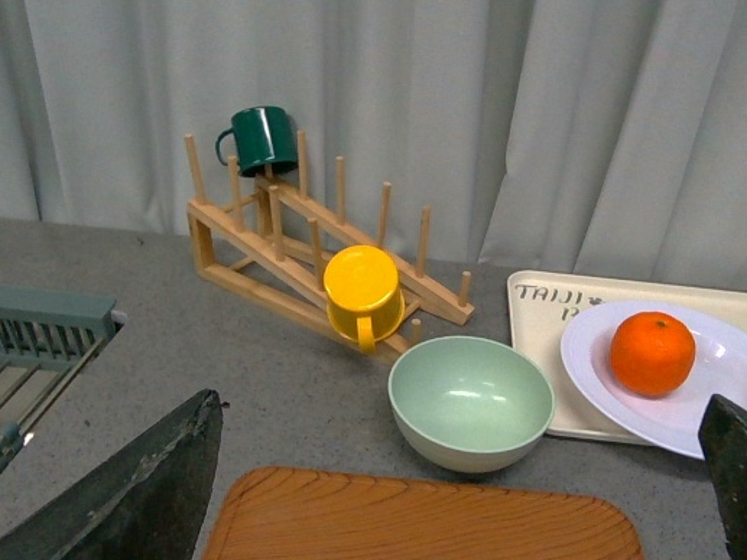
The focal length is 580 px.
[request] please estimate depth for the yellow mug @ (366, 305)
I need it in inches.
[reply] 19.9 in
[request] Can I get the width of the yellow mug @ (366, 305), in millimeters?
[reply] 68 mm
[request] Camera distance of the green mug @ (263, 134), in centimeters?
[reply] 67.3 cm
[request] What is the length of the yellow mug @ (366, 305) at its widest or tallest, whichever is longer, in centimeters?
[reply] 9.7 cm
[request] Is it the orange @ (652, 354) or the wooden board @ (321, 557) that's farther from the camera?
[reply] the orange
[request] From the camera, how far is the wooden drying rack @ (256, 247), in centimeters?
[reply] 61.1 cm
